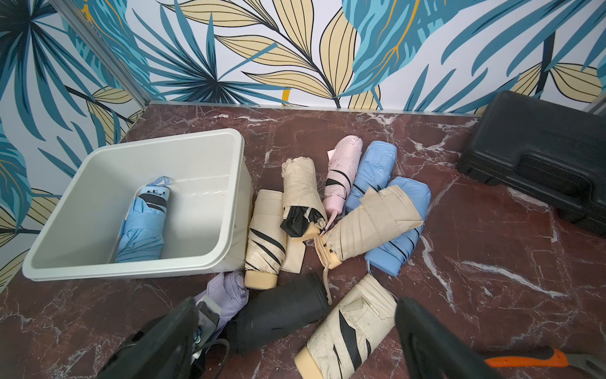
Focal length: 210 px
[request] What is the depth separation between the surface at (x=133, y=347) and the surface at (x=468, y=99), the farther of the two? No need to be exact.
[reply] 0.43 meters
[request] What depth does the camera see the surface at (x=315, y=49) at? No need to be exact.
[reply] 0.49 meters
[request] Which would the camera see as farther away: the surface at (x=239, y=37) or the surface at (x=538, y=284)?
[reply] The surface at (x=239, y=37)
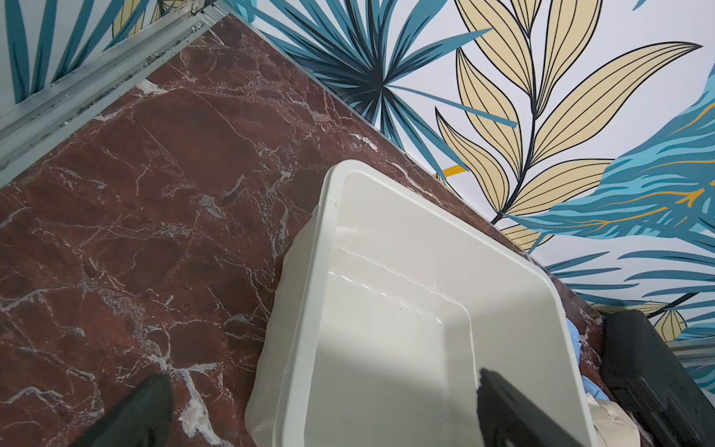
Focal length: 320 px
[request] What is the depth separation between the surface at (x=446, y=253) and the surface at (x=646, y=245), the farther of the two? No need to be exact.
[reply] 0.31 meters
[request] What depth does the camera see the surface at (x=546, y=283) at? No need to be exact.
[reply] 0.36 meters
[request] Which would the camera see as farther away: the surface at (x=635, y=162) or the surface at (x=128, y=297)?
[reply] The surface at (x=635, y=162)
